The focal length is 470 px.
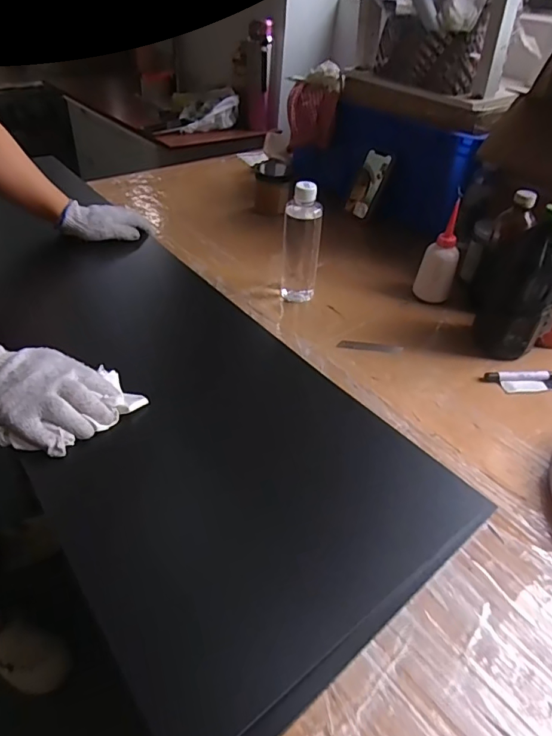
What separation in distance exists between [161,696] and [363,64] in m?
1.447

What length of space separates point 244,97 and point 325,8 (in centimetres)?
36.0

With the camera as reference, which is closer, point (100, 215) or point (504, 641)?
point (504, 641)

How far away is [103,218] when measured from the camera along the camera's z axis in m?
0.876

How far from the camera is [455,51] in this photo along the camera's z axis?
92.0cm

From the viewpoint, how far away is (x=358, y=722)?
362 mm

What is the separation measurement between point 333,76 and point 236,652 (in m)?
1.289

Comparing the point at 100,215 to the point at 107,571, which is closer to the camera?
the point at 100,215

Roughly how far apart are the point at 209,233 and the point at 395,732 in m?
0.901

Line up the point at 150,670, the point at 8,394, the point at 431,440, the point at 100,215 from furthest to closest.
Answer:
the point at 150,670
the point at 100,215
the point at 431,440
the point at 8,394

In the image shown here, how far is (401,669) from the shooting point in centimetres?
39.1

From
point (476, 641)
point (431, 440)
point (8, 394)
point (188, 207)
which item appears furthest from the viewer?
point (188, 207)

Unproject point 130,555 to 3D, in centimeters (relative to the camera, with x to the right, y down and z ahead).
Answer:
(-31.0, 40.0, 101.0)

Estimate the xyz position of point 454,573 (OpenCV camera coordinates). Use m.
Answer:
(0.173, 0.198, 0.459)

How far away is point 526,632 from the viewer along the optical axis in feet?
1.385

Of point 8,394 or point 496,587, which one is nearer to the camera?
point 496,587

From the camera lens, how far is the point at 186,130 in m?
1.442

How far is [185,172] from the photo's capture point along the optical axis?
1.347 meters

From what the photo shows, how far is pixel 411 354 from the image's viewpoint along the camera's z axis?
2.420 feet

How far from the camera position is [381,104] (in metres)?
1.041

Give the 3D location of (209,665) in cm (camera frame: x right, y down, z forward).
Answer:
(-12.8, 57.5, 91.8)

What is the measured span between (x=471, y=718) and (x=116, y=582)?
2.758 feet

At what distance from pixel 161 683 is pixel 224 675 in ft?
0.475
